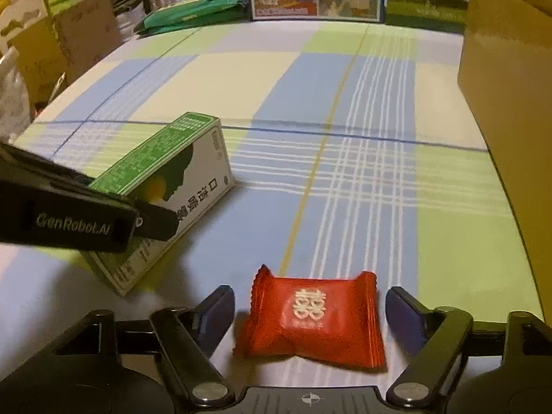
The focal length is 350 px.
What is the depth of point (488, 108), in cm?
25.6
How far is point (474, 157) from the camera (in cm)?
25.9
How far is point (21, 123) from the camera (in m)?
0.79
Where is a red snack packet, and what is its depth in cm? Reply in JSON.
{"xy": [322, 320], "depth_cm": 13.8}
